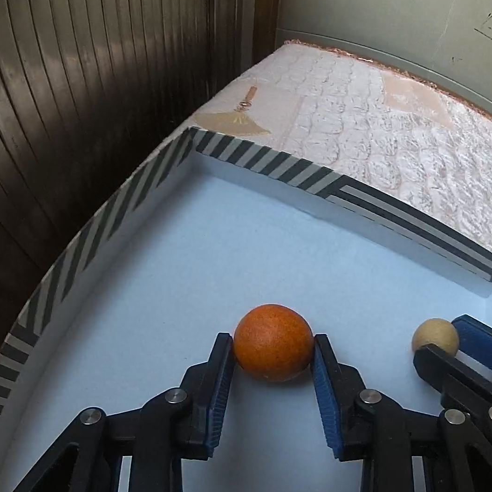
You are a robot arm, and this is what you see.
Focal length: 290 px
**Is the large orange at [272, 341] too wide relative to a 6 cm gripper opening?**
no

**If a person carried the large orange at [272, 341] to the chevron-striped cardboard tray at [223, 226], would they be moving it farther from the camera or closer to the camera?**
farther

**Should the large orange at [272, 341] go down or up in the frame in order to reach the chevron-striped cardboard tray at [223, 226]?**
up

